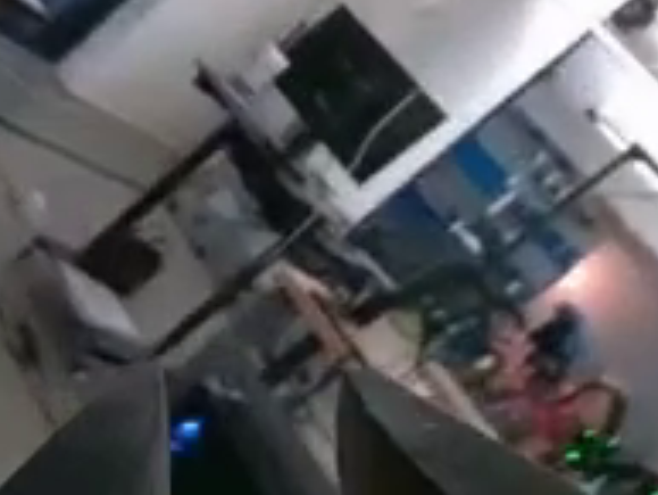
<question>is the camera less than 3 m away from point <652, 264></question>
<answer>No</answer>
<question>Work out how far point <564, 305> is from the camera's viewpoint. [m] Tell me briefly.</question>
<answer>Looks like 3.97 m.</answer>
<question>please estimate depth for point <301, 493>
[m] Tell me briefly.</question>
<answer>Depth: 2.93 m.</answer>
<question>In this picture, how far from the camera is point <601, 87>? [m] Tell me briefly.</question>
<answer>That's 5.14 m.</answer>
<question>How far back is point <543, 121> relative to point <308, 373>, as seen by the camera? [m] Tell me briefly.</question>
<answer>About 1.69 m.</answer>
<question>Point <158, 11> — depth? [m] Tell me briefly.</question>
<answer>4.98 m.</answer>
